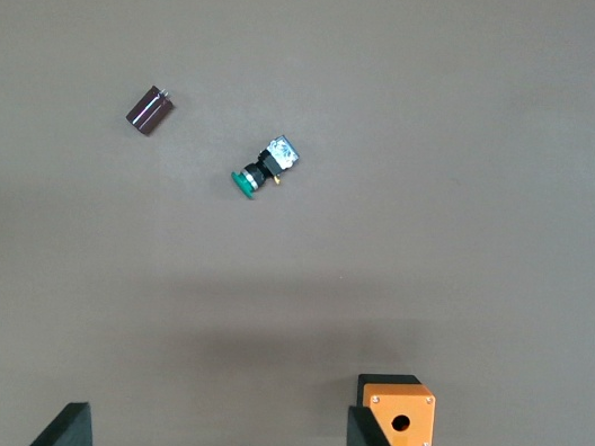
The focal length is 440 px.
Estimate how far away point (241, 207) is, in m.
0.546
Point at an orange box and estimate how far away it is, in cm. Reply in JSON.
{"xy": [398, 413], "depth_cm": 52.2}
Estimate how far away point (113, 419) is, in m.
0.585
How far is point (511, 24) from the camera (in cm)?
51.5
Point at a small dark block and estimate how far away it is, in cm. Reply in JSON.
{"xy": [149, 108], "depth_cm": 50.8}
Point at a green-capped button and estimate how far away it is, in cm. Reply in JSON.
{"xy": [264, 170], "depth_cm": 52.1}
